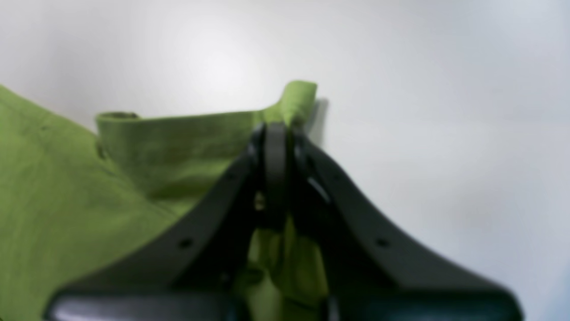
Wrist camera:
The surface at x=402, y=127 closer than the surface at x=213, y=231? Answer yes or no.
no
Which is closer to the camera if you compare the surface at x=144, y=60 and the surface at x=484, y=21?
surface at x=484, y=21
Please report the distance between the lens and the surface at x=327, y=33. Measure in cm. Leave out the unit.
14
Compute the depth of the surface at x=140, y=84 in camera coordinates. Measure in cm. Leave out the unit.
16
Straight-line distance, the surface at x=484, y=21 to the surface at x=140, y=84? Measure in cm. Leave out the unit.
20
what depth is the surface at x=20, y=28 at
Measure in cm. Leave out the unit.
18
